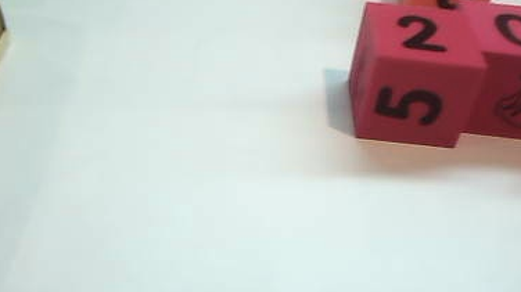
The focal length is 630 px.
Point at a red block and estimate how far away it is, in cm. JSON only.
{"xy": [417, 69], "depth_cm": 28.8}
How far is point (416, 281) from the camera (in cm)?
25.1
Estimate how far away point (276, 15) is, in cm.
40.2
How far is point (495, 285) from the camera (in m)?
0.253
